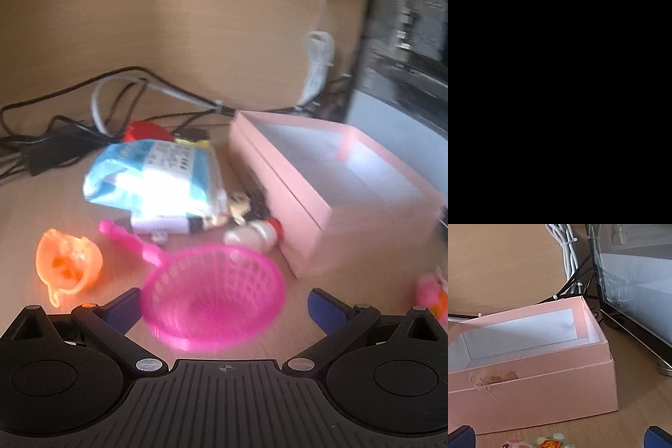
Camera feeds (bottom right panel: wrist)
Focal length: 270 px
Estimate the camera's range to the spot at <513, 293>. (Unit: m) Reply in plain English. Relative to the camera, the spot at <513, 293> sits at a depth of 0.514 m.
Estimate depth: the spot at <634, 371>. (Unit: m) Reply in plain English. The spot at <634, 371> lies at roughly 0.288 m from the camera.
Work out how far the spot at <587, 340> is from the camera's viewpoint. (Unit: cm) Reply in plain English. The camera is separated from the spot at <587, 340> by 39.0 cm.
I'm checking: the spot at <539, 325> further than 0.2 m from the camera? Yes
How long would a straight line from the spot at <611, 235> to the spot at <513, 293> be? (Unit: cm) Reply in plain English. As the crow flies, the spot at <611, 235> to the spot at <513, 293> is 23.5 cm.
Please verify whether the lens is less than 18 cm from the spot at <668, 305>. No
